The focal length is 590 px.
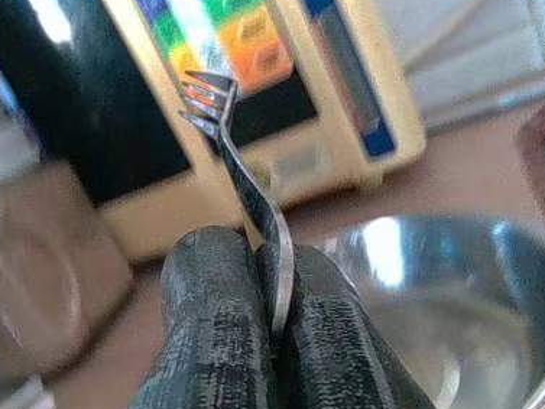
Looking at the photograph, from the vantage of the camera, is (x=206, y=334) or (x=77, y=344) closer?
(x=206, y=334)

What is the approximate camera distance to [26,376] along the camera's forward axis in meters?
0.324

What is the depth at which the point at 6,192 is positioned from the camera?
317 millimetres

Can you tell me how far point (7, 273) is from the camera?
0.308 m

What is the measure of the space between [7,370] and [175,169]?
0.520 feet

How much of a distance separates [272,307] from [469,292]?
176 mm

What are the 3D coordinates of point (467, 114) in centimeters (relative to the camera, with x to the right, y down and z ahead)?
(13.9, -6.4, 43.1)

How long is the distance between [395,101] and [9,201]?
0.228 metres

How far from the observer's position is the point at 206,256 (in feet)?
0.268

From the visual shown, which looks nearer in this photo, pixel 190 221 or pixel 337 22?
pixel 337 22

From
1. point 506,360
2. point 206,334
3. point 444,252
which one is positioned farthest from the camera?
point 444,252

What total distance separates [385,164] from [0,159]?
0.741 ft

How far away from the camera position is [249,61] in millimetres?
338

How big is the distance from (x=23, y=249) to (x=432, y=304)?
0.220 metres

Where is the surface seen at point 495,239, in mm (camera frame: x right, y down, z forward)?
(84, 13, 227)

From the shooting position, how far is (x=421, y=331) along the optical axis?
23.2cm

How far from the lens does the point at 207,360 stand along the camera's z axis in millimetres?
61

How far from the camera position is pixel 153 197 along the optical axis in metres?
0.383

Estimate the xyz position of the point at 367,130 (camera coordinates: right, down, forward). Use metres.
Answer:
(0.055, -0.043, 0.347)

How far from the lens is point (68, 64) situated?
1.179 feet

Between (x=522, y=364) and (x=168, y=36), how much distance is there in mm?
253

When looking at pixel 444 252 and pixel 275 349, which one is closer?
pixel 275 349

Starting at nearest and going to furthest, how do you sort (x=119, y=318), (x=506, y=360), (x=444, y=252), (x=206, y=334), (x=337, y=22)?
(x=206, y=334)
(x=506, y=360)
(x=444, y=252)
(x=337, y=22)
(x=119, y=318)
